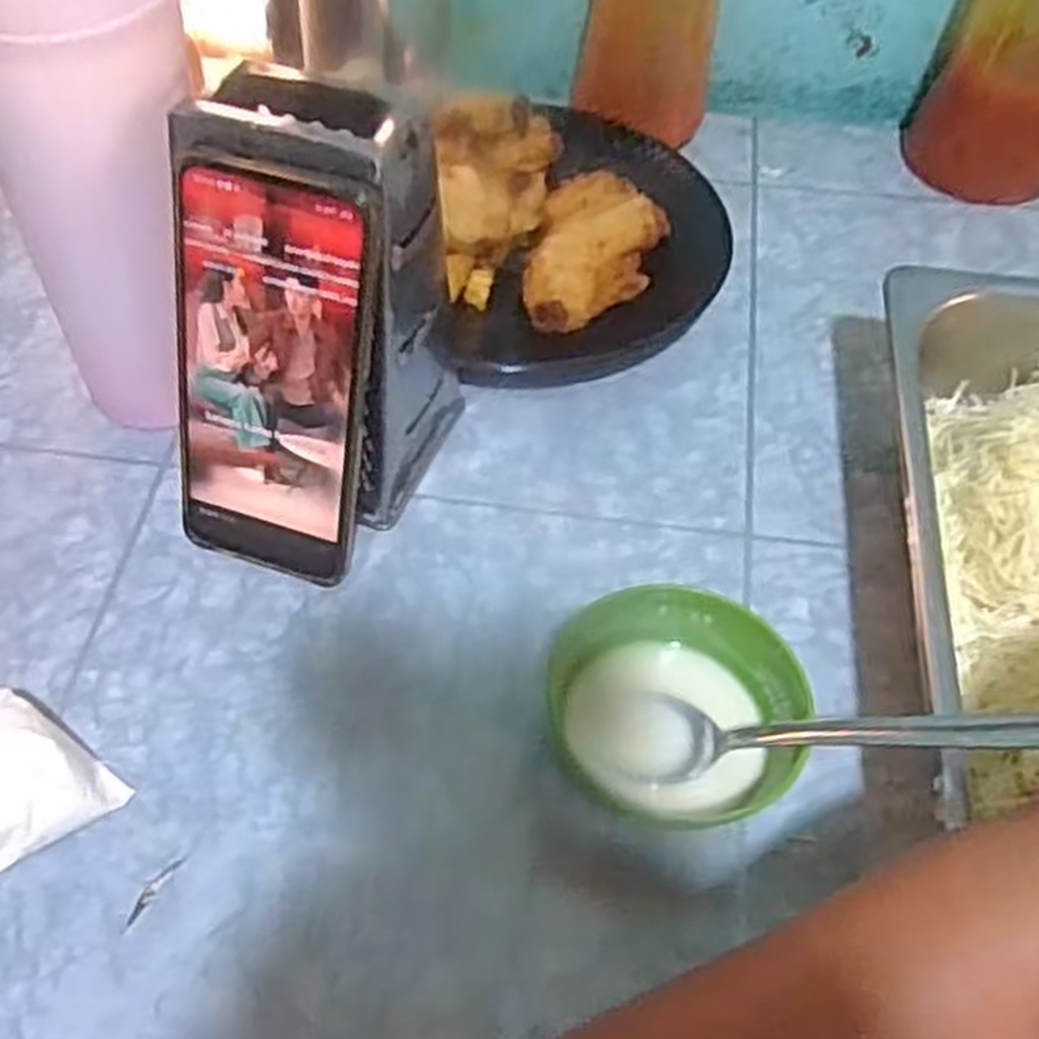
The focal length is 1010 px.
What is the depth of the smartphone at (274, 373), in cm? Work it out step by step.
Edge pixels: (274, 173), (274, 570)
Physical size across the view ≈ 15.7 cm
Apparent size = 570 - 173 = 397 px
Distance = focal length * physical size / apparent size = 1010 * 15.7 / 397 = 39.9 cm
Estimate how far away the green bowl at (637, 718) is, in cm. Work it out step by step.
Edge pixels: (545, 709), (816, 711)
Physical size across the view ≈ 10.2 cm
Apparent size = sqrt((816 - 545)^2 + (711 - 709)^2) = 271 px
Distance = focal length * physical size / apparent size = 1010 * 10.2 / 271 = 38.0 cm
